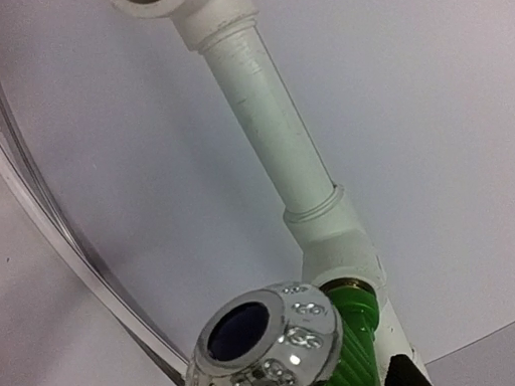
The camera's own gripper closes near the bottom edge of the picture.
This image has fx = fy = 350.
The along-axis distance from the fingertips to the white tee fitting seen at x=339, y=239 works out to 67 millimeters.
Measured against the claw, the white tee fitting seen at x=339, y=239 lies right.
